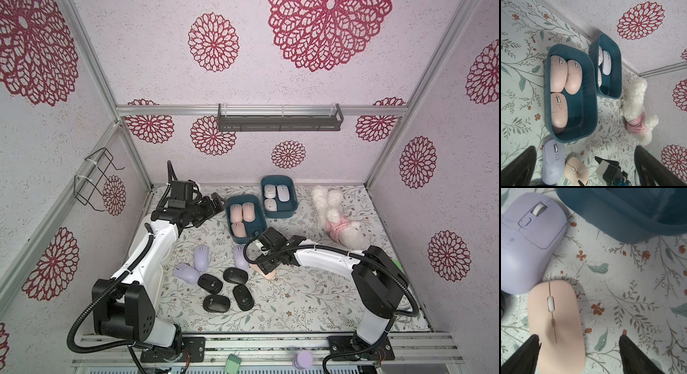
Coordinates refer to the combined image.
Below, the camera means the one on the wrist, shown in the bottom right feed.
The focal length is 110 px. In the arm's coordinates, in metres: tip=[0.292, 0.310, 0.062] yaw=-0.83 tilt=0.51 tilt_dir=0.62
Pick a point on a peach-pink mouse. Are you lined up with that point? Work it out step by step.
Peach-pink mouse: pixel (556, 322)
Spot straight below the gripper: (577, 328)
Gap right in the image ≈ -0.024 m
Gap up in the image ≈ 0.007 m
Image right, in the arm's axes = (cos(yaw), sin(yaw)) = (cos(-0.83), sin(-0.83)) = (0.675, -0.738)
Image up, in the arm's axes = (-sin(yaw), cos(yaw)) = (0.738, 0.675)
Move = gap right · image right + gap up · image up = -0.024 · (0.675, -0.738) + 0.007 · (0.738, 0.675) = (-0.011, 0.022) m
Target = tip + move = (0.292, 0.310) + (-0.011, 0.022) = (0.281, 0.332) m
Length of the move = √((-0.011)² + 0.022²) = 0.025 m
Lined up (within 0.02 m)? 0.025 ≥ 0.02, so no
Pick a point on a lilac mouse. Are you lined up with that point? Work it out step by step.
Lilac mouse: pixel (527, 254)
Spot straight below the gripper: (577, 328)
Gap right in the image ≈ -0.050 m
Gap up in the image ≈ 0.074 m
Image right, in the arm's axes = (cos(yaw), sin(yaw)) = (cos(-0.83), sin(-0.83)) = (0.675, -0.738)
Image up, in the arm's axes = (-sin(yaw), cos(yaw)) = (0.738, 0.675)
Move = gap right · image right + gap up · image up = -0.050 · (0.675, -0.738) + 0.074 · (0.738, 0.675) = (0.021, 0.087) m
Target = tip + move = (0.292, 0.310) + (0.021, 0.087) = (0.313, 0.397) m
Length of the move = √(0.021² + 0.087²) = 0.089 m
Lined up (within 0.02 m)? 0.089 ≥ 0.02, so no
